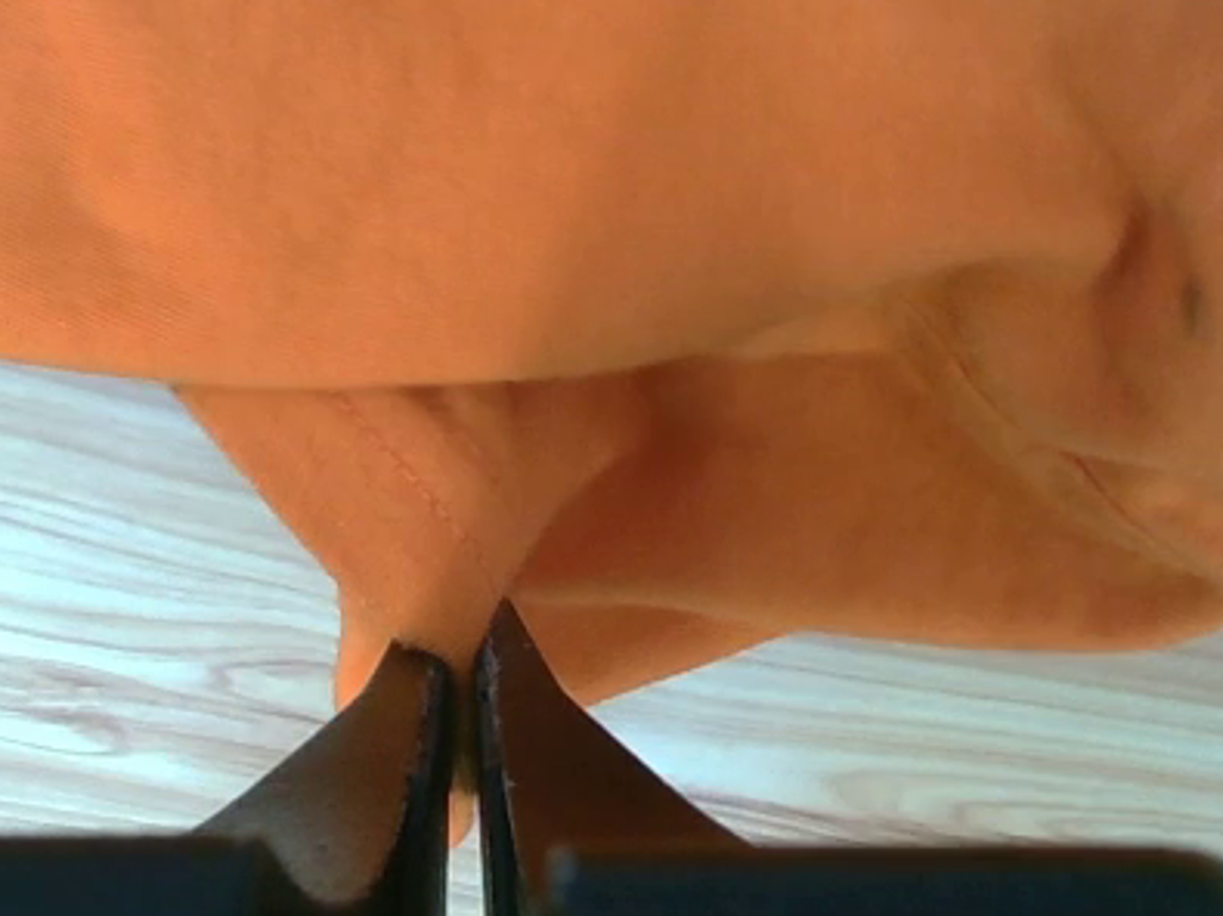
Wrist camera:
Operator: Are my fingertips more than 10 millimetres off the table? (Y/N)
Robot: Y.
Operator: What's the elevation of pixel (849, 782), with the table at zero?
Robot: Approximately 0 millimetres.
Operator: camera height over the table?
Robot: Approximately 148 millimetres.
